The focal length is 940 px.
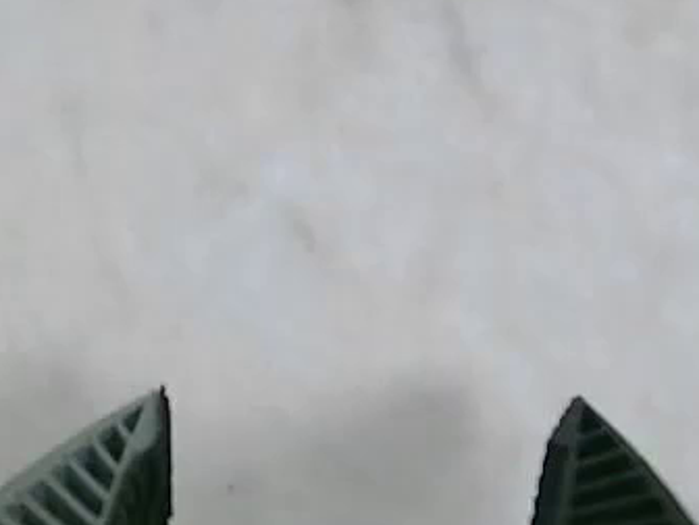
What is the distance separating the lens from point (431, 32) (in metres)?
0.146

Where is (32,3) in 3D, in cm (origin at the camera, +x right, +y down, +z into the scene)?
(-5.1, -4.2, 14.7)

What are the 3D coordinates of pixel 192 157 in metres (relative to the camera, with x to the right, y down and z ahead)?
(-0.024, -0.016, 0.143)

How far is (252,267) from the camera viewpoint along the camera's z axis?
14.0cm

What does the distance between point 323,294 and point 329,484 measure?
0.089 ft

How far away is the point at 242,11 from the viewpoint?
14.7cm

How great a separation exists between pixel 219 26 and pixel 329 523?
77 millimetres

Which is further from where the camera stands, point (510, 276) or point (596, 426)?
point (510, 276)

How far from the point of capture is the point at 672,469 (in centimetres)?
13.6

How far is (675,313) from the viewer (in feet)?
0.456

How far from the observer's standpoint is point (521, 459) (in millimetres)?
136

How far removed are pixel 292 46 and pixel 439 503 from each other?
7.1cm

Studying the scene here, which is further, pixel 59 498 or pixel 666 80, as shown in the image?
pixel 666 80

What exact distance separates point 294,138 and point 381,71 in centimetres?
1.7

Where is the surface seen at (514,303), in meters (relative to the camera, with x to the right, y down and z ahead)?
(0.023, 0.006, 0.139)

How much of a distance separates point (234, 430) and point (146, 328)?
2.0 centimetres

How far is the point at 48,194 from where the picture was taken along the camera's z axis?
14.2 cm

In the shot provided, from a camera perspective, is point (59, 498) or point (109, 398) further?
point (109, 398)

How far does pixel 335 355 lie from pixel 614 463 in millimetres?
42

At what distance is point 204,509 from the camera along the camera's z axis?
135 millimetres

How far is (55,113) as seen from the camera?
0.473 feet
